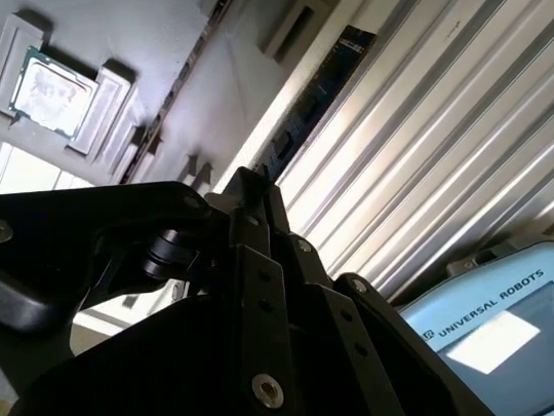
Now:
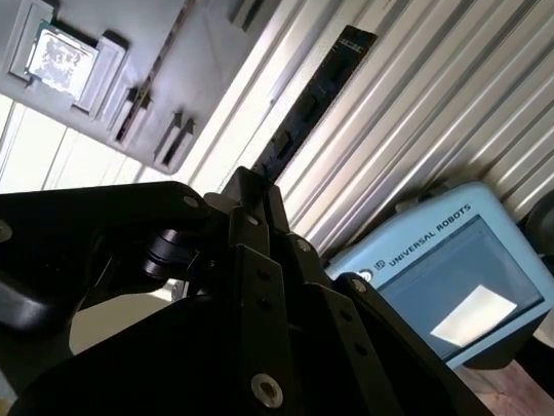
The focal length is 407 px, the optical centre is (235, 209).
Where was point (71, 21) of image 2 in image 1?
[65, 48]
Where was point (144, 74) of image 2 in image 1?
[153, 111]
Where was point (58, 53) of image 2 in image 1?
[50, 87]
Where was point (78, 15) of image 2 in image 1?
[74, 41]
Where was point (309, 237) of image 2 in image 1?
hidden
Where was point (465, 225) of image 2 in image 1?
[534, 293]
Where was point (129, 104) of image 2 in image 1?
[134, 147]
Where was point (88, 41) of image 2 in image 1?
[86, 72]
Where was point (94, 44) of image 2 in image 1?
[93, 76]
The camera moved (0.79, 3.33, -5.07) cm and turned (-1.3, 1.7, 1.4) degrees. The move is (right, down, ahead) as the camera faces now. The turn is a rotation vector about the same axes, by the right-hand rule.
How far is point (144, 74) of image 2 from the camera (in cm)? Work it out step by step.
Match in image 1: (153, 111)
Lens distortion: small
Without the rotation = (153, 111) rotated by (1.3, -1.7, -1.4) degrees = (137, 103)
Shift in y = 103 - 74 = 29 px
Pixels from centre = 103 - 209 = -106 px
Depth = (focal length * move down - pixels from centre * move ahead) / shift = (407 * 3.33 - (-106) * (-5.07)) / 29 = (1355.31 - 537.42) / 29 = 817.89 / 29 = 28.2 cm
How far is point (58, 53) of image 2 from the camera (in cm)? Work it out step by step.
Match in image 1: (50, 87)
Lens distortion: small
Without the rotation = (50, 87) rotated by (1.3, -1.7, -1.4) degrees = (31, 80)
Shift in x = 31 - 58 = -27 px
Pixels from centre = 31 - 235 = -204 px
Depth = (focal length * move right - pixels from centre * move ahead) / shift = (407 * 0.79 - (-204) * (-5.07)) / (-27) = (321.53 - 1034.28) / (-27) = -712.75 / (-27) = 26.4 cm
